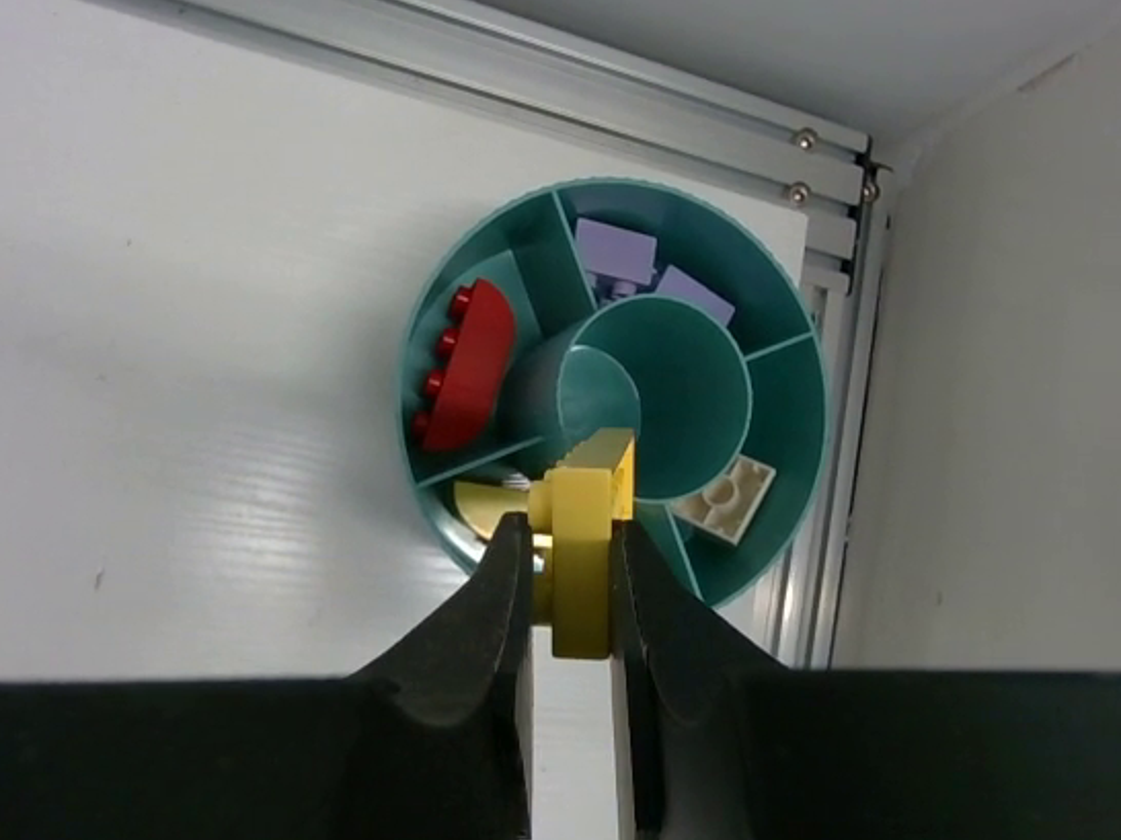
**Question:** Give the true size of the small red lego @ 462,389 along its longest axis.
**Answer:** 5.9 centimeters

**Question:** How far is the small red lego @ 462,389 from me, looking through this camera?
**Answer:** 27.3 centimeters

